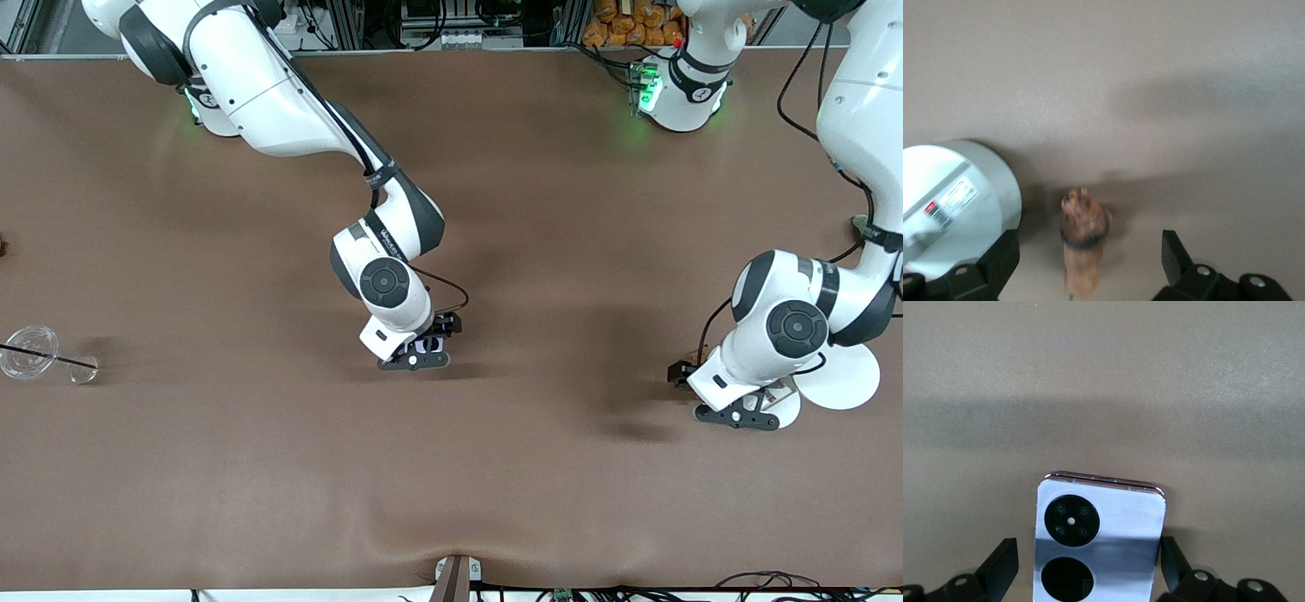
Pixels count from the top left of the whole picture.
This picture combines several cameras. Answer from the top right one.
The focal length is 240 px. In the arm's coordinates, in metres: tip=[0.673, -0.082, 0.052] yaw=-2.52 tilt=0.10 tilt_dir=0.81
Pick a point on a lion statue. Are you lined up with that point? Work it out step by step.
Lion statue: at (1084, 238)
Going straight down, the gripper lands at: (1090, 245)
Gap right in the picture ≈ -0.001 m
Gap up in the picture ≈ 0.011 m
Picture right, in the arm's axes = (cos(yaw), sin(yaw)) = (cos(-2.52), sin(-2.52)) = (-0.813, -0.582)
Picture up, in the arm's axes = (-sin(yaw), cos(yaw)) = (0.582, -0.813)
Move = gap right × picture right + gap up × picture up = -0.001 × (-0.813, -0.582) + 0.011 × (0.582, -0.813) = (0.007, -0.008) m
Goal = tip + move = (0.673, -0.082) + (0.007, -0.008) = (0.680, -0.090) m
Length of the move = √(0.007² + (-0.008)²) = 0.011 m
Lined up (within 0.02 m)? 0.011 < 0.02, so yes
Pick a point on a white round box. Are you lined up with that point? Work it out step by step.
White round box: at (959, 194)
Going straight down, the gripper lands at: (1090, 245)
Gap right in the picture ≈ -0.115 m
Gap up in the picture ≈ 0.025 m
Picture right, in the arm's axes = (cos(yaw), sin(yaw)) = (cos(-2.52), sin(-2.52)) = (-0.813, -0.582)
Picture up, in the arm's axes = (-sin(yaw), cos(yaw)) = (0.582, -0.813)
Move = gap right × picture right + gap up × picture up = -0.115 × (-0.813, -0.582) + 0.025 × (0.582, -0.813) = (0.108, 0.047) m
Goal = tip + move = (0.673, -0.082) + (0.108, 0.047) = (0.781, -0.035) m
Length of the move = √(0.108² + 0.047²) = 0.118 m
Lined up (within 0.02 m)? 0.118 ≥ 0.02, so no
